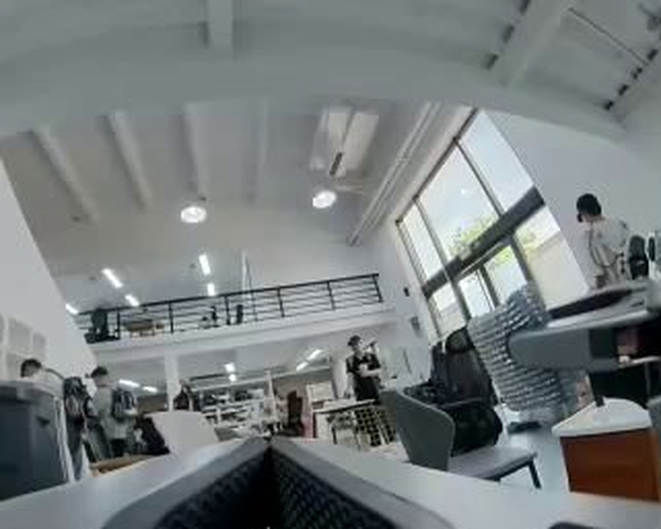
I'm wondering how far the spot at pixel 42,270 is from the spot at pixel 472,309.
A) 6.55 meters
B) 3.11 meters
A)

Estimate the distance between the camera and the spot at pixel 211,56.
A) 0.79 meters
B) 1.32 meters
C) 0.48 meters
B)

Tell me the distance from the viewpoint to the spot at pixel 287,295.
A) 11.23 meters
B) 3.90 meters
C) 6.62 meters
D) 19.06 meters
C)

